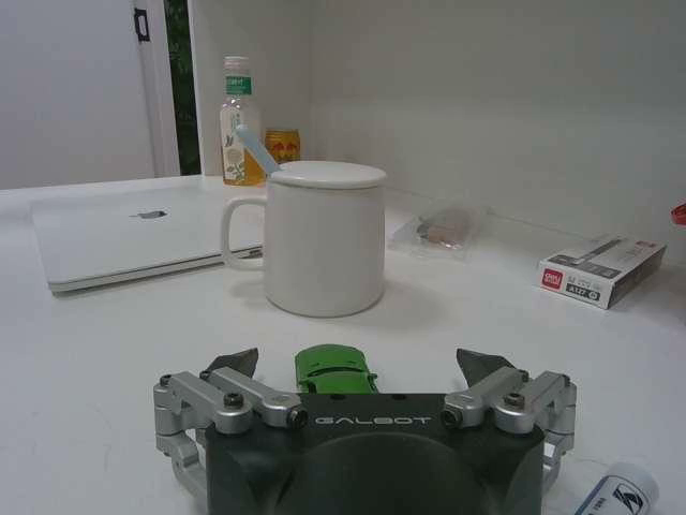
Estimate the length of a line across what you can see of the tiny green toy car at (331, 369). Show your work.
Real size ~ 3.7 cm
Edge pixels: (295, 369), (369, 369)
Apparent size = 369 - 295 = 74 px
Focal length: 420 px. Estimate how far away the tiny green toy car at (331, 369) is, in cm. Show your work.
Distance = focal length * real size / apparent size = 420 * 3.7 / 74 = 21.0 cm
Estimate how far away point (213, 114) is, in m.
0.77
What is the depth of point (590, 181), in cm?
47.5
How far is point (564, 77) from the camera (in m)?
0.47
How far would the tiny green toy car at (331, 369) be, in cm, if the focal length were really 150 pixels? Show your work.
Distance = focal length * real size / apparent size = 150 * 3.7 / 74 = 7.5 cm
